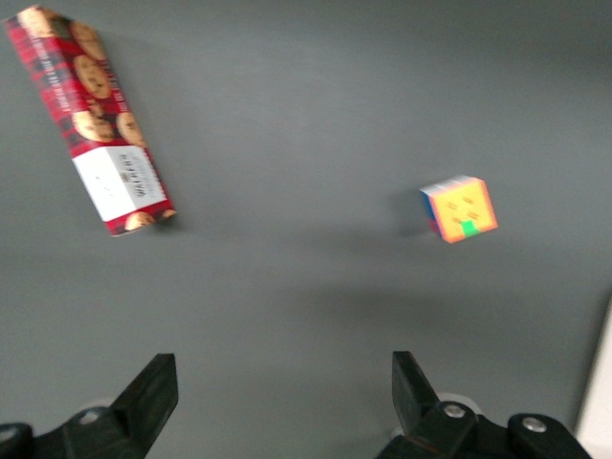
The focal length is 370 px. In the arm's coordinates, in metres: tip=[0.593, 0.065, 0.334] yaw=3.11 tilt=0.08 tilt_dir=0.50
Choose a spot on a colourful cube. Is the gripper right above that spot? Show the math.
Colourful cube: pixel (459, 208)
Spot straight below the gripper: (313, 226)
Gap right in the image ≈ 0.161 m
Gap up in the image ≈ 0.028 m
Image right, in the arm's axes = (cos(yaw), sin(yaw)) = (cos(3.11), sin(3.11)) = (-1.000, 0.032)
Image up, in the arm's axes = (-sin(yaw), cos(yaw)) = (-0.032, -1.000)
Move = gap right × image right + gap up × image up = 0.161 × (-1.000, 0.032) + 0.028 × (-0.032, -1.000) = (-0.162, -0.023) m
Goal = tip + move = (0.593, 0.065) + (-0.162, -0.023) = (0.431, 0.042) m
Length of the move = √((-0.162)² + (-0.023)²) = 0.164 m
Lined up (within 0.02 m)? 0.164 ≥ 0.02, so no
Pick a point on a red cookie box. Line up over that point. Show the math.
Red cookie box: pixel (96, 124)
Spot straight below the gripper: (313, 226)
Gap right in the image ≈ -0.208 m
Gap up in the image ≈ 0.118 m
Image right, in the arm's axes = (cos(yaw), sin(yaw)) = (cos(3.11), sin(3.11)) = (-1.000, 0.032)
Image up, in the arm's axes = (-sin(yaw), cos(yaw)) = (-0.032, -1.000)
Move = gap right × image right + gap up × image up = -0.208 × (-1.000, 0.032) + 0.118 × (-0.032, -1.000) = (0.204, -0.125) m
Goal = tip + move = (0.593, 0.065) + (0.204, -0.125) = (0.797, -0.060) m
Length of the move = √(0.204² + (-0.125)²) = 0.239 m
Lined up to begin with (within 0.02 m)? 0.239 ≥ 0.02, so no
